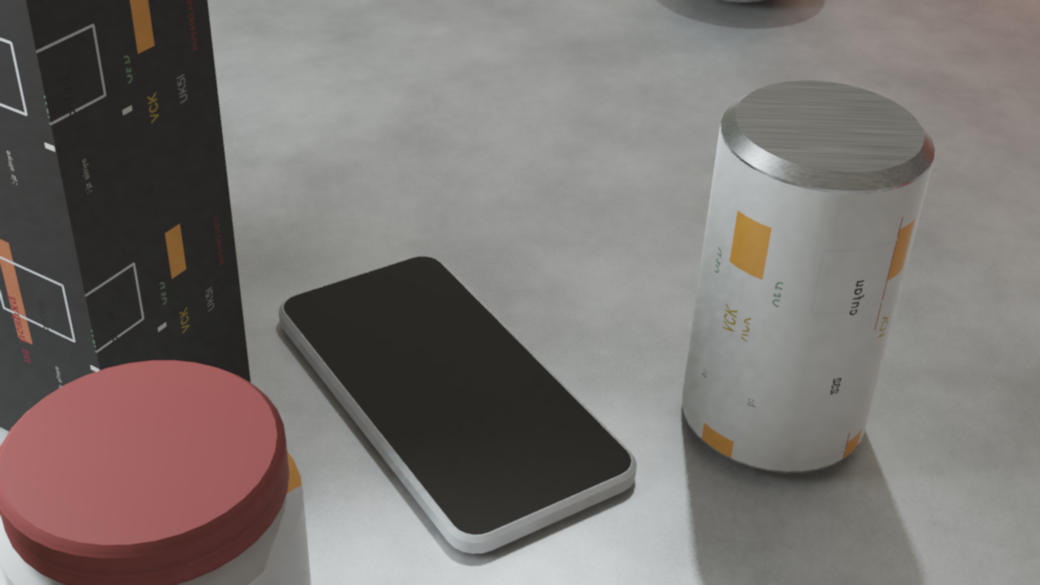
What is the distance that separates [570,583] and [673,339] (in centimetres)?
13.3

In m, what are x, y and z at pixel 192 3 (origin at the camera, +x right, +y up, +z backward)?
(-0.097, 0.085, -0.388)

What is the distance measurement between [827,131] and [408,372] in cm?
17.5

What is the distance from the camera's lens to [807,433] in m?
0.442

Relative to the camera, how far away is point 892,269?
411 mm

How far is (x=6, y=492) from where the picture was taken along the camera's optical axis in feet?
0.963

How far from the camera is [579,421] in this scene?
0.464 meters

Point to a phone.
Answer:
[456,403]

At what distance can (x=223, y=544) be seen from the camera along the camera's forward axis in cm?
29.2

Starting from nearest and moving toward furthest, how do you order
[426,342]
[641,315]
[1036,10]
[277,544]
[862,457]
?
[277,544] < [862,457] < [426,342] < [641,315] < [1036,10]

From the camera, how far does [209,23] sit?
1.303 feet

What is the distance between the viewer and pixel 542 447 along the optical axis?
1.484 feet

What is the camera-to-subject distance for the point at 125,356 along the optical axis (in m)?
0.415

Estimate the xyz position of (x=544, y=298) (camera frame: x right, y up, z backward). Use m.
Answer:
(0.010, -0.003, -0.535)

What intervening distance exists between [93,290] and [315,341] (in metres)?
0.116

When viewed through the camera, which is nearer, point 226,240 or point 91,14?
point 91,14

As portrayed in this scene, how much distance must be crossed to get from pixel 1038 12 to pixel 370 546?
1.843 ft

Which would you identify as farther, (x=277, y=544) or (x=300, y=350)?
(x=300, y=350)
